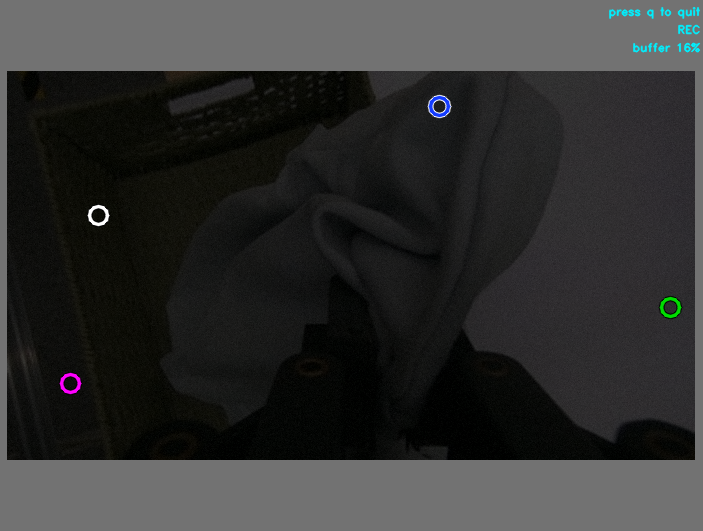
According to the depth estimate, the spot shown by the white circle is 36cm from the camera.
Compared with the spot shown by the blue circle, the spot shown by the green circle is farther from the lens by 34cm.
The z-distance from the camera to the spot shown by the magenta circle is 105cm.
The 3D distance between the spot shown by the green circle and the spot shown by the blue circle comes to 46cm.
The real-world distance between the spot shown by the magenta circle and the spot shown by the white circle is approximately 94cm.
